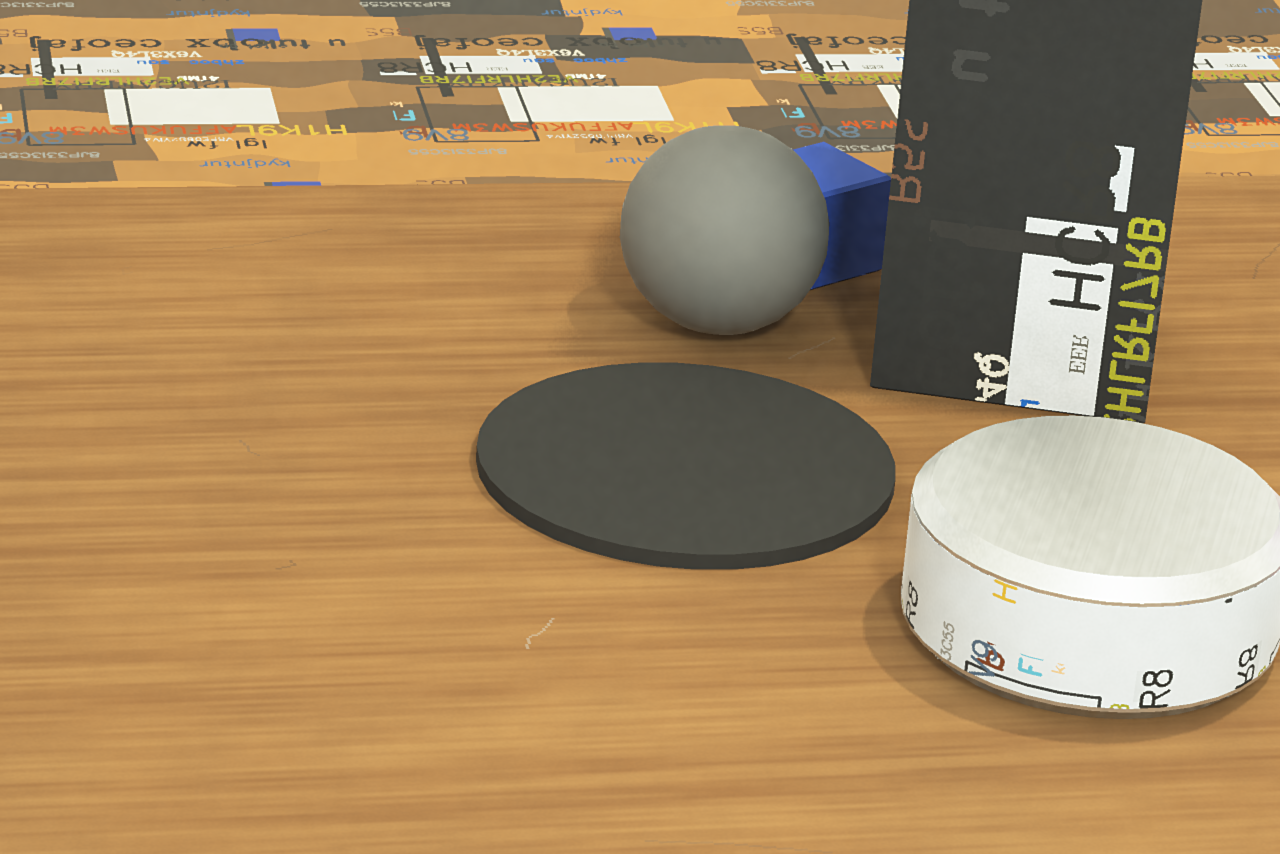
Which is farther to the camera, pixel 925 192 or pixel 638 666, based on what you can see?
pixel 925 192

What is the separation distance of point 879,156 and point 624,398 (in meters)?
2.010

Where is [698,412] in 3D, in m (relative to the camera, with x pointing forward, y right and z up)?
(1.025, 0.014, 0.004)

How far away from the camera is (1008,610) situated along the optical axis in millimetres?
905

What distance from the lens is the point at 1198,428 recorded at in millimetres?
1045

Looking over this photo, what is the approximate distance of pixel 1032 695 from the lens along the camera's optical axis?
0.910 m

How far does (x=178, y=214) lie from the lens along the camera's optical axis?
1.119m

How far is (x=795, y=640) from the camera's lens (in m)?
0.935

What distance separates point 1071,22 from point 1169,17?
0.91 inches

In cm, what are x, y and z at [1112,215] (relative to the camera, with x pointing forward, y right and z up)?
(102.1, 11.5, 5.1)

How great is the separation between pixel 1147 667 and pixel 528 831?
0.143 meters

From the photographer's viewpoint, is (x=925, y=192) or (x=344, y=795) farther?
(x=925, y=192)

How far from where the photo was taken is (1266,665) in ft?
3.044

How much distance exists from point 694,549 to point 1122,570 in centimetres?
10.9

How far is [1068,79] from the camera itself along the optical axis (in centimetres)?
100.8

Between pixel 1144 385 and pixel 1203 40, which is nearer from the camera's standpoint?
pixel 1144 385

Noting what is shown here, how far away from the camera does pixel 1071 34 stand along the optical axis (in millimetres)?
1003
